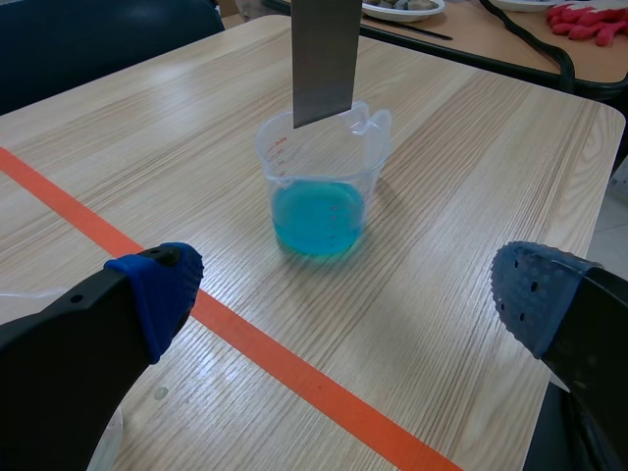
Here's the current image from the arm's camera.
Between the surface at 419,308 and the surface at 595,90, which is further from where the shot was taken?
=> the surface at 595,90
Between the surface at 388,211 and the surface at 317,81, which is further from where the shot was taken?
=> the surface at 388,211
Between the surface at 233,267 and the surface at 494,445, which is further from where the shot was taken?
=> the surface at 233,267
